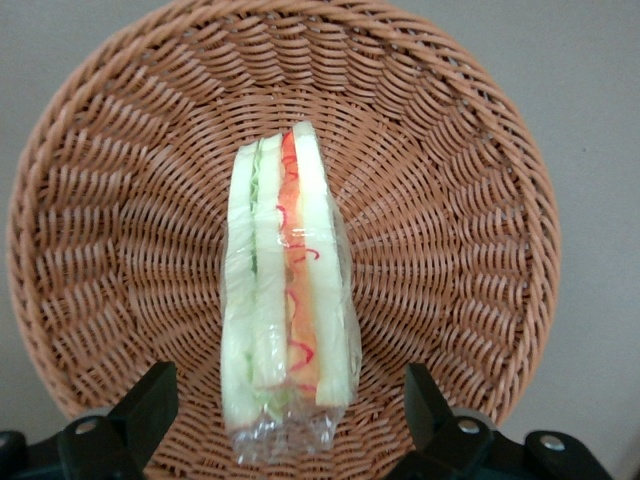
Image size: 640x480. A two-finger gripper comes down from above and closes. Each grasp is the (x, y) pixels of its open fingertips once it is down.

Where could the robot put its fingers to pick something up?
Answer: [[198, 302], [371, 275]]

